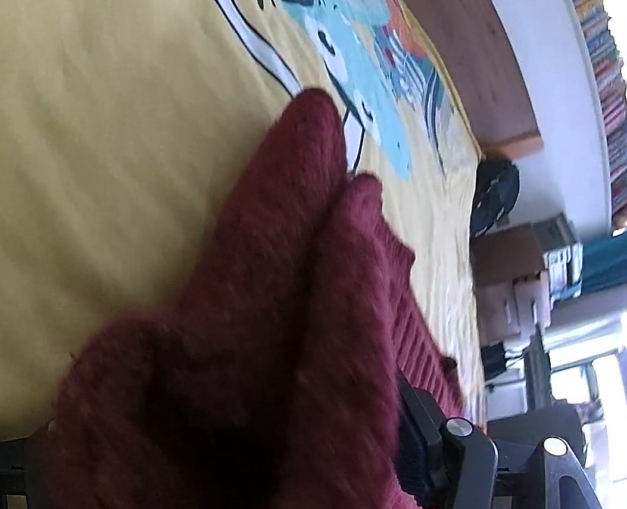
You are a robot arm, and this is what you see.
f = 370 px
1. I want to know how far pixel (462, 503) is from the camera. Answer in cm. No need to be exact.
5 cm.
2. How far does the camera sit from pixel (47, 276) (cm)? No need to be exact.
8 cm.
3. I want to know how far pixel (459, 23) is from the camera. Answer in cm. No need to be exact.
124 cm.
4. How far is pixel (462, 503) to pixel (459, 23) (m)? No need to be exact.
1.69 m.
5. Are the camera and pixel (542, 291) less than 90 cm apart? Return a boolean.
False
